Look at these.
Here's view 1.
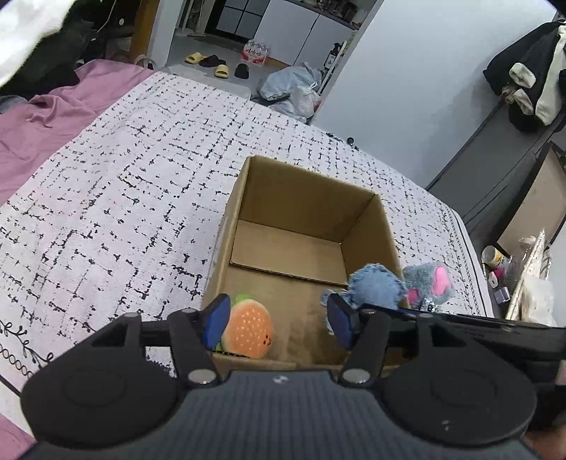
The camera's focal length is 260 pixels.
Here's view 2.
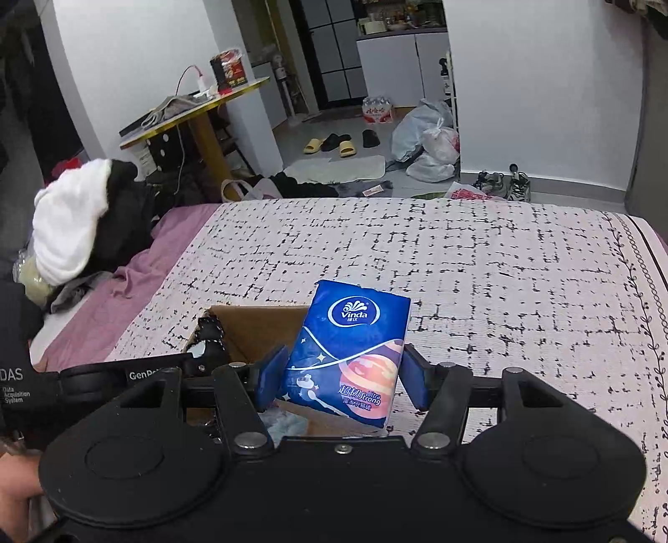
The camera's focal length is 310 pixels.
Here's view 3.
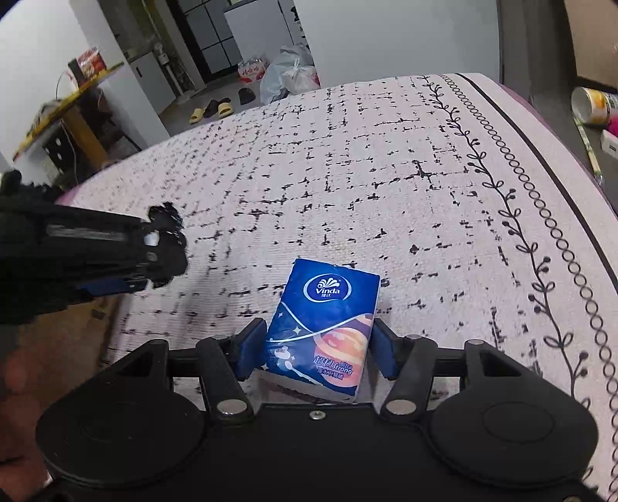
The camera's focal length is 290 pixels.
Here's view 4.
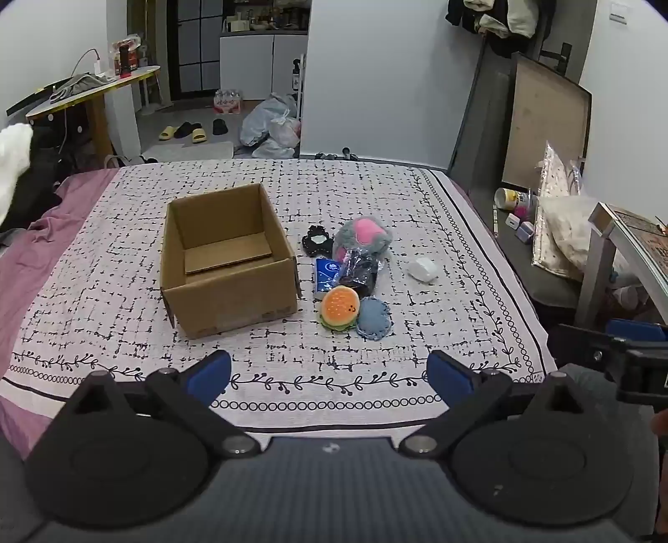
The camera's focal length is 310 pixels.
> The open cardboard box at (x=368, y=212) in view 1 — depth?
294 mm.
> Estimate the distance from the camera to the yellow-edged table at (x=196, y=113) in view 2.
657 mm.
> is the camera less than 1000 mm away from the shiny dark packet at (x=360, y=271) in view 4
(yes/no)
Yes.
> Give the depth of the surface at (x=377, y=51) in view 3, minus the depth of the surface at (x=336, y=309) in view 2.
893 mm.
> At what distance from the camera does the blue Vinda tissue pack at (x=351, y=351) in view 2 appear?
120 mm.
